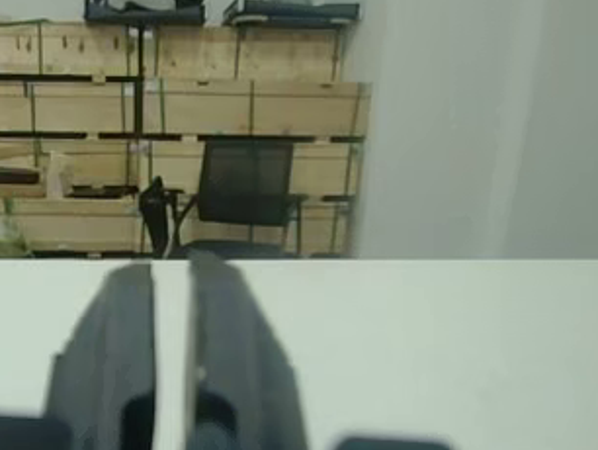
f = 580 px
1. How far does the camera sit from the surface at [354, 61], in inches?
121.5
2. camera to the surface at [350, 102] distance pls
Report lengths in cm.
300.9
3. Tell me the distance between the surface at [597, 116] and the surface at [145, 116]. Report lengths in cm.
202.7
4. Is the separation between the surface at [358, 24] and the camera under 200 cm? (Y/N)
N.
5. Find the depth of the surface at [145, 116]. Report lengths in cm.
279.8
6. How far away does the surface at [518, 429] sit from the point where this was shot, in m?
0.336
